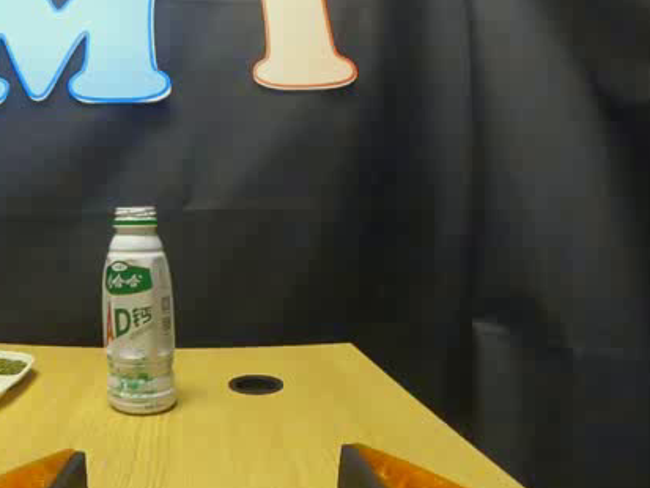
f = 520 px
I'd like the distance from the camera to point <331, 395>. In cm, please. Leave out the unit. -> 44.6
Which lies at a shorter distance from the camera: point <10, 195> or point <466, 96>? -> point <10, 195>
Is it the case that point <616, 301> lies farther from the camera than point <166, 43>? -> No
depth of point <95, 257>
In cm, please. Leave out the unit. -> 61.9
Find the distance between point <347, 366> and the camera. In cm, please. Leave out the unit. -> 54.6
Estimate the real-world distance between point <95, 257> and point <347, 366>. In cm, please. Leave out the unit. -> 35.5
distance from point <616, 301> to point <166, 43> (cm)? Leave out the unit. -> 72.5
Straight-line distance, point <466, 96> to point <10, 195> (cm)? Leave out the unit. -> 70.6
